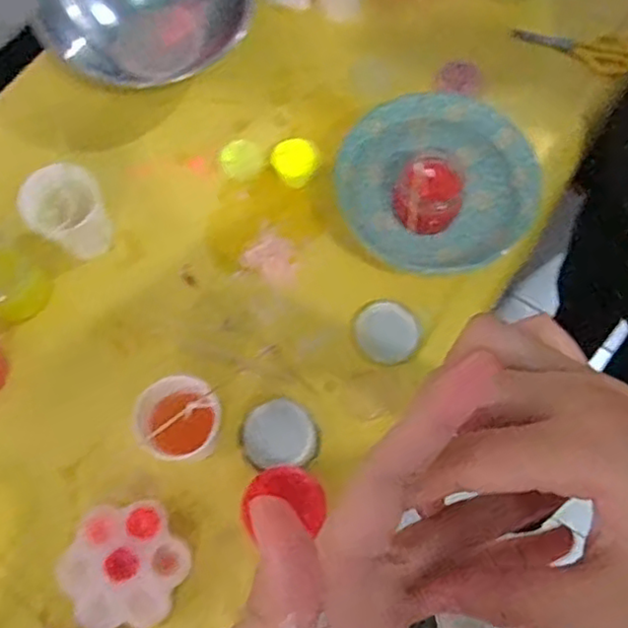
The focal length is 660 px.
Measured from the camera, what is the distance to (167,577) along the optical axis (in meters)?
0.608

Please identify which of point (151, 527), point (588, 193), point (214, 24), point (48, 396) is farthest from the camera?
point (588, 193)

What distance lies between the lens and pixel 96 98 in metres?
0.813

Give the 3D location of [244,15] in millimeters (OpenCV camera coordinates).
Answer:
(-82, -358, 819)

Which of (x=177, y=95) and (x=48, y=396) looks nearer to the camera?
(x=48, y=396)

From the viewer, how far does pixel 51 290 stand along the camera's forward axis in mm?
700

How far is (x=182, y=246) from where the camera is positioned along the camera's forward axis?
733 mm

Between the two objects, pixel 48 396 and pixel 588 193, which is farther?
pixel 588 193

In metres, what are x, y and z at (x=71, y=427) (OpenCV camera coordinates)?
(-0.247, 0.116, 0.683)

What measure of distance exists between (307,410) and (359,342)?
0.318 ft

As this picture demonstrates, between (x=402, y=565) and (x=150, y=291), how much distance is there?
0.568 meters

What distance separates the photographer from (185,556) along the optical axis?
0.613 m

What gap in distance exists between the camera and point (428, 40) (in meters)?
0.972

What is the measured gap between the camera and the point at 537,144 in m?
0.828

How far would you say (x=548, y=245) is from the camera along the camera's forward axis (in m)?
1.040

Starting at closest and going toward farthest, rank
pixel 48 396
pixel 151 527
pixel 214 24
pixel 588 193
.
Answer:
pixel 151 527 → pixel 48 396 → pixel 214 24 → pixel 588 193

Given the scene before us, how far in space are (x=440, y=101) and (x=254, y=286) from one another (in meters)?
0.282

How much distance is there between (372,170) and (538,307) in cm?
53.6

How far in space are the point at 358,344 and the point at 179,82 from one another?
0.402m

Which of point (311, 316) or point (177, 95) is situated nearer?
point (311, 316)

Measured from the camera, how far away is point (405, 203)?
2.226 feet

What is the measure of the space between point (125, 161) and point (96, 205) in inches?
3.01

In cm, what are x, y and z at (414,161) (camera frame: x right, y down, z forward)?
(10.3, -15.6, 68.3)
